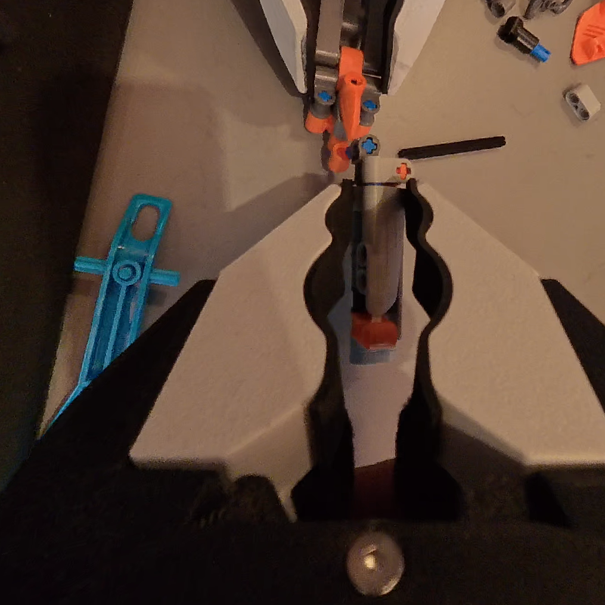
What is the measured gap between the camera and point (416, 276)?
0.352ft

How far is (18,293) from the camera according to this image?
5.70 inches

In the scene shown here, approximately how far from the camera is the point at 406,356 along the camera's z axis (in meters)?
0.181

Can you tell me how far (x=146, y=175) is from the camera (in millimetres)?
163

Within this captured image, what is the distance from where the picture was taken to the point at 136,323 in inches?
5.97

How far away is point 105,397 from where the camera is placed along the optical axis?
0.079 metres

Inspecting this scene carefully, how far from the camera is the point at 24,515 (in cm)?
6.8

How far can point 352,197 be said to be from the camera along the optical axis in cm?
13.7

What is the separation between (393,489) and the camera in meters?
0.182
